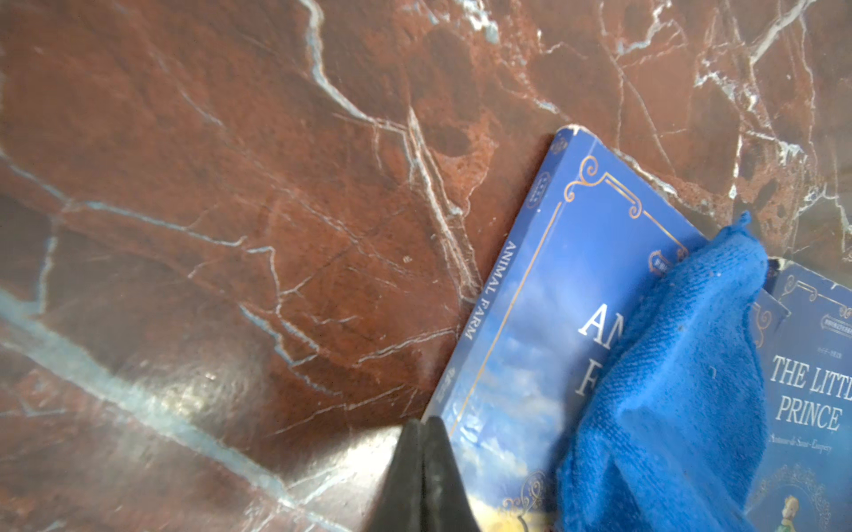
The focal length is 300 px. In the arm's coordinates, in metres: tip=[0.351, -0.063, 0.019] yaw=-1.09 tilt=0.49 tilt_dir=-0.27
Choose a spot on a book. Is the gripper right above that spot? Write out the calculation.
Book: pixel (599, 237)
Spot straight below the gripper: (414, 413)
Error right in the picture: about 0.069 m
Error up in the picture: about 0.057 m
Picture right, in the arm's axes = (cos(yaw), sin(yaw)) = (cos(-1.09), sin(-1.09)) = (0.462, -0.887)
Picture up, in the arm's axes = (-sin(yaw), cos(yaw)) = (0.887, 0.462)
Move = error right * picture right + error up * picture up = 0.069 * (0.462, -0.887) + 0.057 * (0.887, 0.462) = (0.082, -0.035) m
Goal = tip + move = (0.351, -0.063) + (0.082, -0.035) = (0.433, -0.098) m
Distance to move = sqrt(0.082^2 + (-0.035)^2) = 0.089 m
Lined up (within 0.02 m)? 0.089 >= 0.02, so no
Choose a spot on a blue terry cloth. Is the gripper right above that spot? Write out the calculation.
Blue terry cloth: pixel (637, 466)
Spot straight below the gripper: (414, 413)
Error right in the picture: about 0.078 m
Error up in the picture: about -0.021 m
Picture right, in the arm's axes = (cos(yaw), sin(yaw)) = (cos(-1.09), sin(-1.09)) = (0.462, -0.887)
Picture up, in the arm's axes = (-sin(yaw), cos(yaw)) = (0.887, 0.462)
Move = error right * picture right + error up * picture up = 0.078 * (0.462, -0.887) + (-0.021) * (0.887, 0.462) = (0.017, -0.079) m
Goal = tip + move = (0.351, -0.063) + (0.017, -0.079) = (0.368, -0.142) m
Distance to move = sqrt(0.017^2 + (-0.079)^2) = 0.081 m
Lined up (within 0.02 m)? 0.081 >= 0.02, so no
